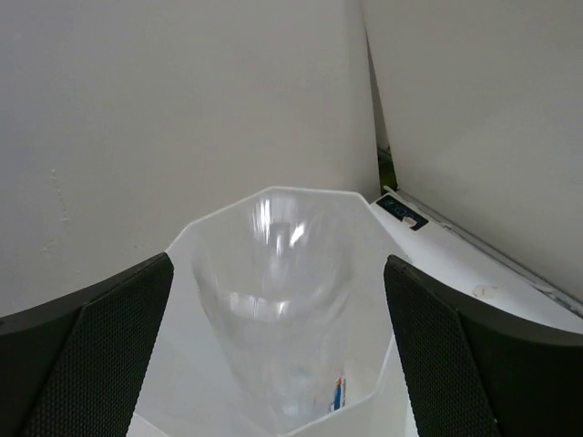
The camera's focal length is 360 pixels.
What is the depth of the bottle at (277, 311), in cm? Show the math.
Actual size: about 14.3 cm
Opposite edges: (219, 338), (349, 280)
Apparent size = sqrt((349 - 219)^2 + (338 - 280)^2) = 142 px
Depth = focal length * actual size / apparent size = 360 * 14.3 / 142 = 36.3 cm
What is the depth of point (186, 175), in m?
0.534
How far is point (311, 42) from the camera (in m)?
0.514
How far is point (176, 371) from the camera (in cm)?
29.2
